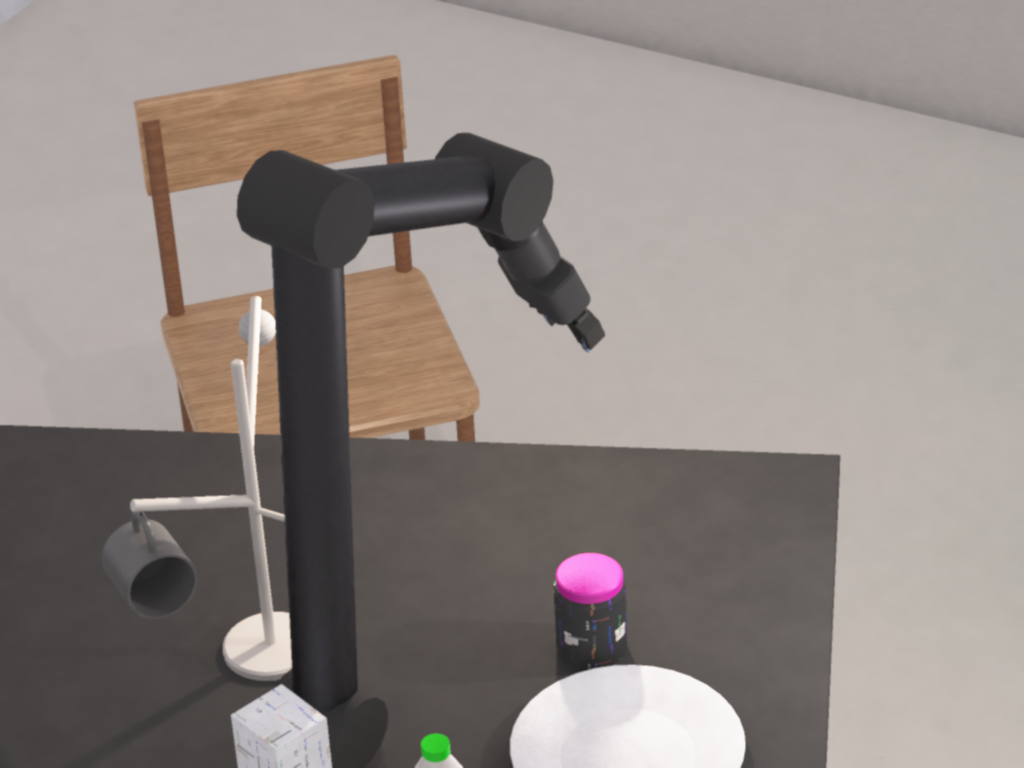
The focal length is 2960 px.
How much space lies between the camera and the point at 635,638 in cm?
345.7

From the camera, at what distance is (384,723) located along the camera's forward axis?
3.23 m

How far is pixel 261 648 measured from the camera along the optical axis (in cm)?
345.0

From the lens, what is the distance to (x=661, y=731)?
332.0cm

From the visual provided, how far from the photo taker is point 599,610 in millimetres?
3357

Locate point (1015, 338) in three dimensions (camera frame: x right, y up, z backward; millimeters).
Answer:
(921, 83, -5415)

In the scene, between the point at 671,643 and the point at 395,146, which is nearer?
the point at 671,643

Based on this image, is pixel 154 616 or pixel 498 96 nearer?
pixel 154 616

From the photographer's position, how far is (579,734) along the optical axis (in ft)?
10.90

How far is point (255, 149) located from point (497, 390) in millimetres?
882

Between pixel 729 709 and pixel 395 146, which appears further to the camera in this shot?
pixel 395 146

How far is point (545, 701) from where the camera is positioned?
3347mm

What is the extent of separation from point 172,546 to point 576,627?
46.9 centimetres

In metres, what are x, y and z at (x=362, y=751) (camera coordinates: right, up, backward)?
(-0.162, -0.399, -3.213)

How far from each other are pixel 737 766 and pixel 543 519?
0.52m

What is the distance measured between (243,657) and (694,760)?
0.55 m

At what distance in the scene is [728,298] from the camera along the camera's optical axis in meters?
5.56
